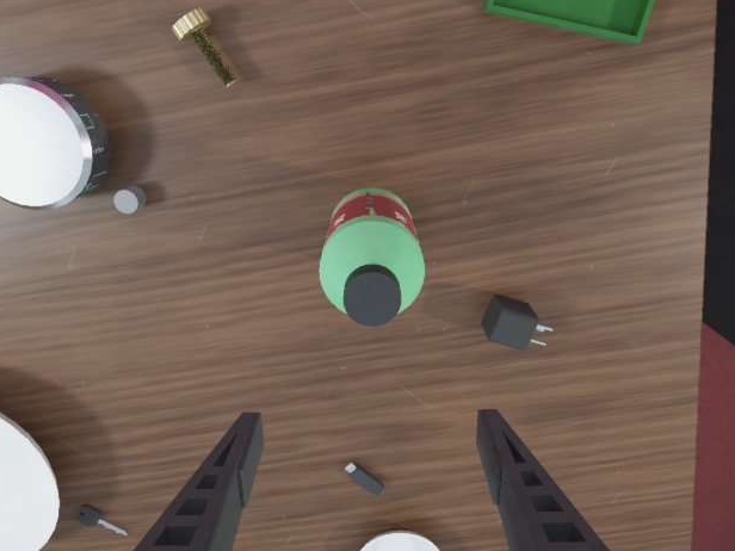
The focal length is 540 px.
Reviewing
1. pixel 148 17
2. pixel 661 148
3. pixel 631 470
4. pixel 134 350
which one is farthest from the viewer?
pixel 631 470

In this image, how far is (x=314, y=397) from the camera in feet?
1.492

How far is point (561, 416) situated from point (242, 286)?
28.6 cm

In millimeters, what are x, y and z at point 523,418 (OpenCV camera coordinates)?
(132, 121, 461)

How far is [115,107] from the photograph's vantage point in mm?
374

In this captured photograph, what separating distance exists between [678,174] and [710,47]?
8.4 cm

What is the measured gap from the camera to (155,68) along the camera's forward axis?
36.5 centimetres

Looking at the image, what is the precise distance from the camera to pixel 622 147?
15.03 inches

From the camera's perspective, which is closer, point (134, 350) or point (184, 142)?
point (184, 142)

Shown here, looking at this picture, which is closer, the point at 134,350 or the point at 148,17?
the point at 148,17

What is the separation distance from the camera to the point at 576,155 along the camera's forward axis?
384 millimetres

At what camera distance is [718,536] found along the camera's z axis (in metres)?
1.447

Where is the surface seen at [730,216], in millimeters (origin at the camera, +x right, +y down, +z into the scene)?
(538, -87, 804)

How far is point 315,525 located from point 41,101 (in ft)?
1.341

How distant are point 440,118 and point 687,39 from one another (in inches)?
6.60

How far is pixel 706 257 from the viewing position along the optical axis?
88.3 centimetres

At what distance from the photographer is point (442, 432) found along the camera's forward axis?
466 mm

